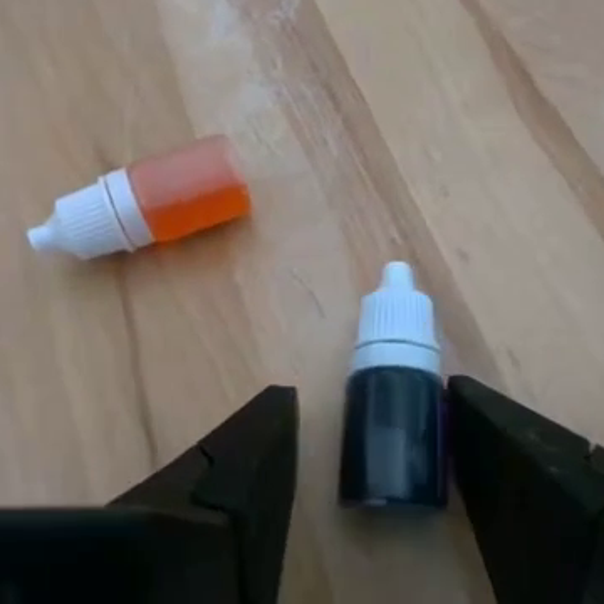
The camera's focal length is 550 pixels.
> Suppose a fan blew on the white cap at (395, 341) from the side that faces the centre of the picture. Which way would it get pushed, left or right?
right
> To shift the view from the bottle at (175, 193) toward the white cap at (395, 341), should the camera pan right or left?
right
> Does hugging the right side of the frame give more or less clearance from the bottle at (175, 193) than hugging the left side?
more
